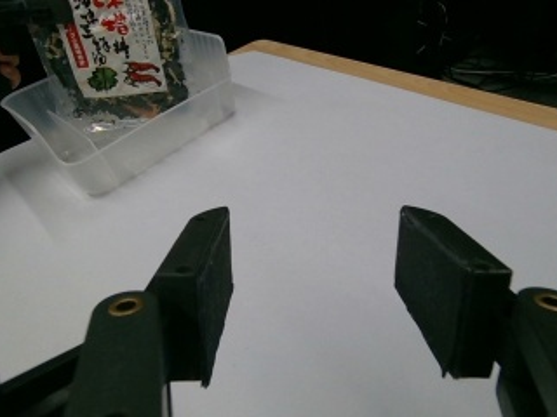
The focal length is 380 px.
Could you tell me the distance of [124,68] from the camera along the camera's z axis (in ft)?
1.42

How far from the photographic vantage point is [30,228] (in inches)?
15.38

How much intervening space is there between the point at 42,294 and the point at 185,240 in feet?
1.00

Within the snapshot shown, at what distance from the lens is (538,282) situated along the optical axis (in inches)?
9.93

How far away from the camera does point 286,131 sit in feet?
1.45

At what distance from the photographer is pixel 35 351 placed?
0.927 ft

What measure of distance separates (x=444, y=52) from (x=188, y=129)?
5.704ft

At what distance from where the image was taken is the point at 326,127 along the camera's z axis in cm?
43.2

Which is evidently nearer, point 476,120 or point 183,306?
point 183,306

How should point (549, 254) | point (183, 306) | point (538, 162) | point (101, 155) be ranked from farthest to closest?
point (101, 155) > point (538, 162) > point (549, 254) > point (183, 306)

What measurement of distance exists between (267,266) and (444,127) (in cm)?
24.4

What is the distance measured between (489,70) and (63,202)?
1.96 meters

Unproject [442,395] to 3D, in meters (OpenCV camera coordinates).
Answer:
(0.094, 0.107, 0.213)

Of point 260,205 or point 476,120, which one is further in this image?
point 476,120

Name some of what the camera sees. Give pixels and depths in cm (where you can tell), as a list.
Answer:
- pouch [119,52]: 42.2 cm
- tub [119,138]

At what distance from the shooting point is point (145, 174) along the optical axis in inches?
16.76

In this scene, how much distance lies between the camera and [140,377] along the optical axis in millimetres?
51

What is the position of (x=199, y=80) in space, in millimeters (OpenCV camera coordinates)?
(-104, -168, 496)
